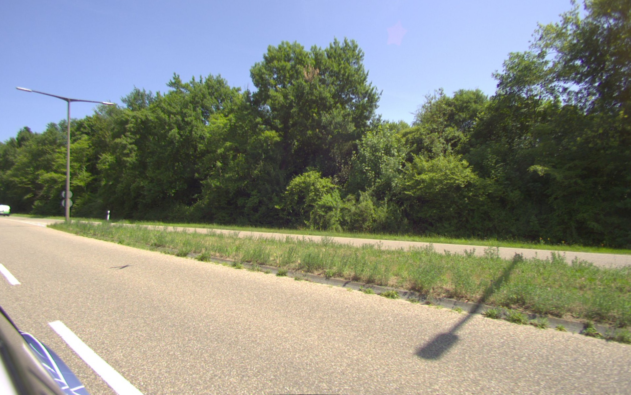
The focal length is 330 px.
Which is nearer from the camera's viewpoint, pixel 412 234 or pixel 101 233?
pixel 101 233

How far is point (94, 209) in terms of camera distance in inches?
1808

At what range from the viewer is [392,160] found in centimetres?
2272

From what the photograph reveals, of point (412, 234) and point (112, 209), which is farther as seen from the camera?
point (112, 209)

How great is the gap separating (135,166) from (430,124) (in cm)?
3243

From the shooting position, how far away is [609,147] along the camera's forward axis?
52.5ft

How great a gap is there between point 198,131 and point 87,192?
112 ft

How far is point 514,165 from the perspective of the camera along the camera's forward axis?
1812 centimetres

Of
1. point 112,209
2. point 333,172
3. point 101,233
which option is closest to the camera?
point 101,233

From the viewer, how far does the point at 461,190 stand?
748 inches

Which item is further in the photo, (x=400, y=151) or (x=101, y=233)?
(x=400, y=151)

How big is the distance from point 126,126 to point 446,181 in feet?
135

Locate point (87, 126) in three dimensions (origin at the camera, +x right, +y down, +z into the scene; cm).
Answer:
(-3775, -1153, 5558)

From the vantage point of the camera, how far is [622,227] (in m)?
14.8

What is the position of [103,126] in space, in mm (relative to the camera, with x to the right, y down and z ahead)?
(-32638, -10679, 51751)

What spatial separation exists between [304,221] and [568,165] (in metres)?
15.8

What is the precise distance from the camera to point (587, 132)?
1438 cm

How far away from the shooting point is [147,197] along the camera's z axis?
33541mm

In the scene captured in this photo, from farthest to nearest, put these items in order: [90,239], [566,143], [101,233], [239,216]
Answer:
[239,216] > [566,143] > [101,233] > [90,239]

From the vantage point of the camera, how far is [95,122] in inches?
2086

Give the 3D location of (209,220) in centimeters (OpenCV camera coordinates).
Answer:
(-989, 228, 3219)

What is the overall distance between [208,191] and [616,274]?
95.7 ft

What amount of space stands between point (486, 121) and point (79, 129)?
199 feet
